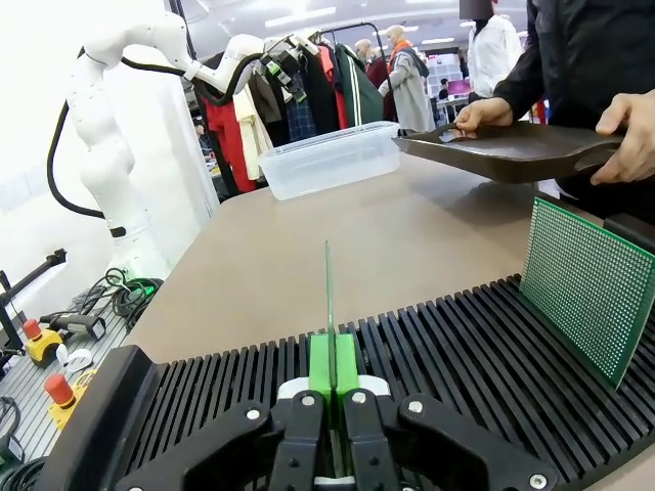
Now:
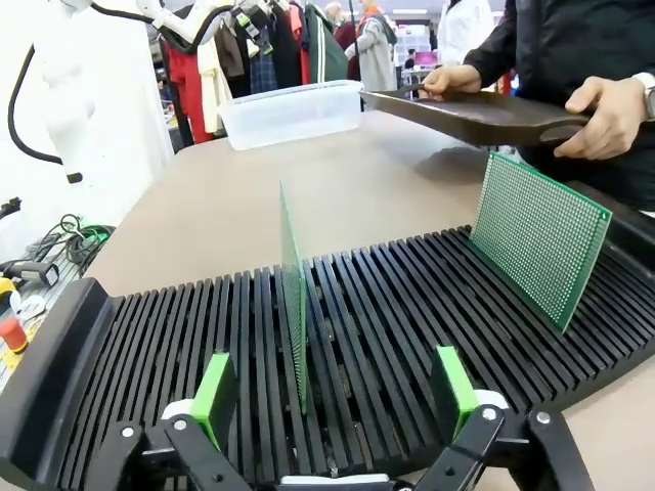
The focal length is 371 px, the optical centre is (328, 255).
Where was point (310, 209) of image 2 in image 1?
[354, 263]
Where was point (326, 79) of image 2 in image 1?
[363, 119]
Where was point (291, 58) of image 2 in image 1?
[326, 100]
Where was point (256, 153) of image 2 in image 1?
[298, 203]
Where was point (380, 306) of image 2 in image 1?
[427, 369]
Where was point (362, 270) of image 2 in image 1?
[409, 331]
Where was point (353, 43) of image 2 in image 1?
[386, 79]
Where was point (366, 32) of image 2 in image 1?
[398, 66]
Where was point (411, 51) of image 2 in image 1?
[444, 81]
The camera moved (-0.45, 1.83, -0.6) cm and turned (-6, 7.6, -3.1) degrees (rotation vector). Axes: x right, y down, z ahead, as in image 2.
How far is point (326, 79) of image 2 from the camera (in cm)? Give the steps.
In image 1: (363, 119)
Lens distortion: too large to triangulate
Depth by eye ≈ 173.9 cm
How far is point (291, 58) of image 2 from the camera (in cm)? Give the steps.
In image 1: (326, 100)
Lens distortion: too large to triangulate
Depth by eye ≈ 171.8 cm
